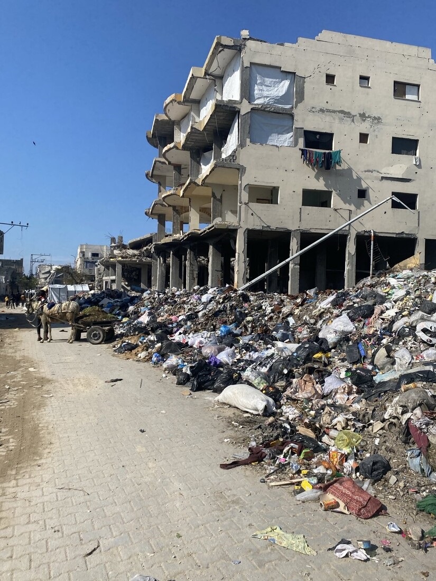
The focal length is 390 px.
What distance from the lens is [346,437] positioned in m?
4.46

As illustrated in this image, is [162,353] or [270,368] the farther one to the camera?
[162,353]

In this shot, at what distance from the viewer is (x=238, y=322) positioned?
39.5ft

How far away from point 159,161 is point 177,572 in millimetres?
30644

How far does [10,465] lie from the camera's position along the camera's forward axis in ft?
14.0

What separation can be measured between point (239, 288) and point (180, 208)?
13.1 metres

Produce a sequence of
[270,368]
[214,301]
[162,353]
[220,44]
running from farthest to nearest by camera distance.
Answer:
1. [220,44]
2. [214,301]
3. [162,353]
4. [270,368]

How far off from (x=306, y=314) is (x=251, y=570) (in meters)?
8.55

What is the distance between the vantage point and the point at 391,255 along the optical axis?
24.4 meters

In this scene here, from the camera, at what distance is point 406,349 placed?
20.7ft

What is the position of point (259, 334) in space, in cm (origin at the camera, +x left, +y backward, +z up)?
(-110, -1020, -117)

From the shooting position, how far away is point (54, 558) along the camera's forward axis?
2787 mm

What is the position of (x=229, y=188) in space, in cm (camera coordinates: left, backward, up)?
(-66, -2186, 576)

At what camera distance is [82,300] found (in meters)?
22.6

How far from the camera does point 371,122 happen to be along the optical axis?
21453 millimetres

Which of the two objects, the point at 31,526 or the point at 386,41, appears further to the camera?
the point at 386,41

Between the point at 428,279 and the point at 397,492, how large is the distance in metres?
7.57

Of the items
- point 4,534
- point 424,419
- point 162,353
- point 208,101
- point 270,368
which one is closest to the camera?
point 4,534

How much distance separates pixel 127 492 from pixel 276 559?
158 centimetres

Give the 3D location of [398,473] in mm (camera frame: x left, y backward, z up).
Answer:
(-1805, -3854, -1829)

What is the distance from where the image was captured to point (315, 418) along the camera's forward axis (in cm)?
537

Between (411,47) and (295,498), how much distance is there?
85.8 feet

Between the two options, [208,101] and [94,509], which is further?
[208,101]
